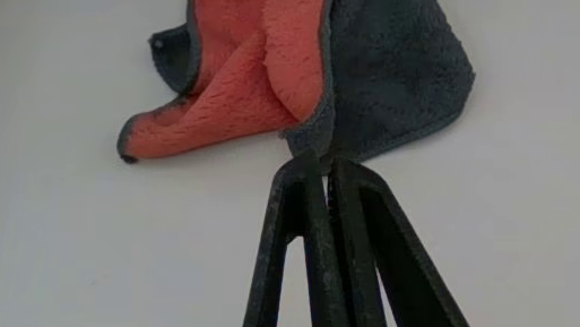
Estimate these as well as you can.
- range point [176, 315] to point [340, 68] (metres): 0.12
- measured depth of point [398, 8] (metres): 0.33
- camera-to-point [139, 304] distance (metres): 0.28
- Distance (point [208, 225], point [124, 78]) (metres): 0.09
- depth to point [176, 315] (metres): 0.28
